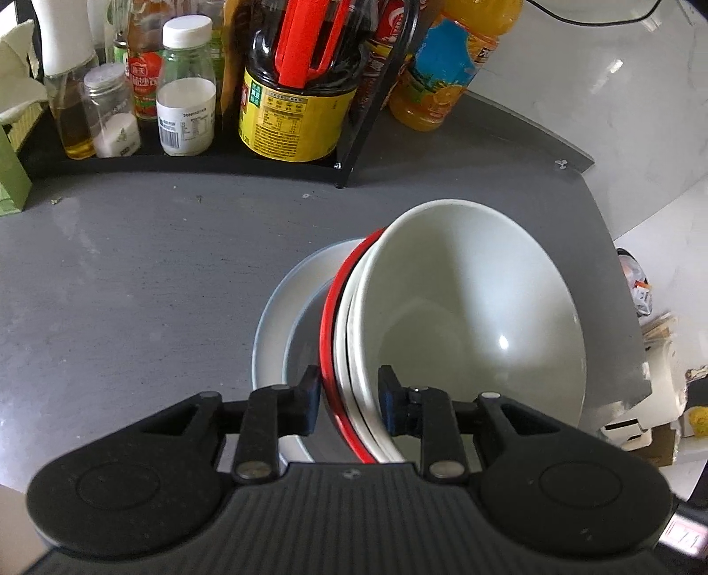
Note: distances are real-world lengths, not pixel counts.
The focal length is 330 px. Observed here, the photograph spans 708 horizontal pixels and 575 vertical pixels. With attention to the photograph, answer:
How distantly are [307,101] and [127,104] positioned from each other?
0.160 m

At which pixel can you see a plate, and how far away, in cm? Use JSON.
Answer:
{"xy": [270, 336], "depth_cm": 20.1}

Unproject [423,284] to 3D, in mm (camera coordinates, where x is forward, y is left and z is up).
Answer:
(195, -44, 8)

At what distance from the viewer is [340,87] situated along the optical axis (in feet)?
0.717

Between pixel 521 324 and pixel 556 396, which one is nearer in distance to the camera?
pixel 556 396

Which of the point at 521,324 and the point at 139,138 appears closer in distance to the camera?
the point at 521,324

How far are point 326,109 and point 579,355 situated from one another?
0.816ft

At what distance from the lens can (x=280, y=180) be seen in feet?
0.975

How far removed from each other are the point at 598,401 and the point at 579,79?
1.658 feet

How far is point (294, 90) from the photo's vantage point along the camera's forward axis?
0.208m

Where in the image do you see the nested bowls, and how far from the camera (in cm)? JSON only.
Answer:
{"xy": [465, 319], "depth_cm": 20.8}

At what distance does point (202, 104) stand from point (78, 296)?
7.39 inches

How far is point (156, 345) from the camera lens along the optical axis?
211 mm

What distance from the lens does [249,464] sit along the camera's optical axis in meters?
0.062

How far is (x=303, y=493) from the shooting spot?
0.053 metres

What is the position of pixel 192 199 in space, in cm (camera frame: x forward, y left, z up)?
(26.2, 14.1, 8.7)

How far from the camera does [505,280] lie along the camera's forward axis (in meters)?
0.191

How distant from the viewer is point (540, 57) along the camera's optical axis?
13.24 inches

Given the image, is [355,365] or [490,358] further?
[490,358]
